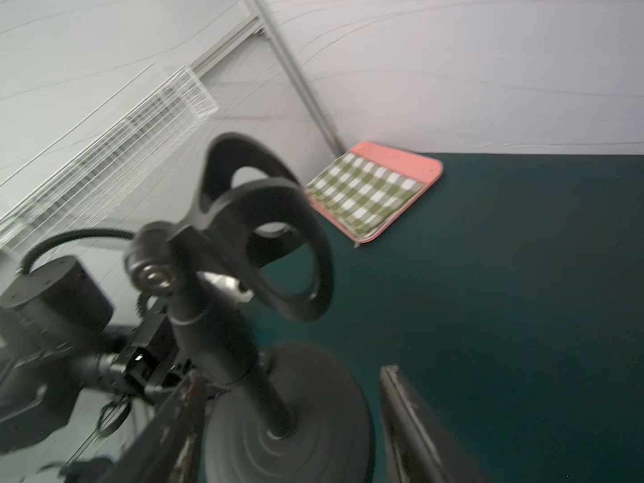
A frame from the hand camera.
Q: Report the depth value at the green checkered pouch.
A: 0.652 metres.
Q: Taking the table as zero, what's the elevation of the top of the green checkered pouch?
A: 0.022 metres.
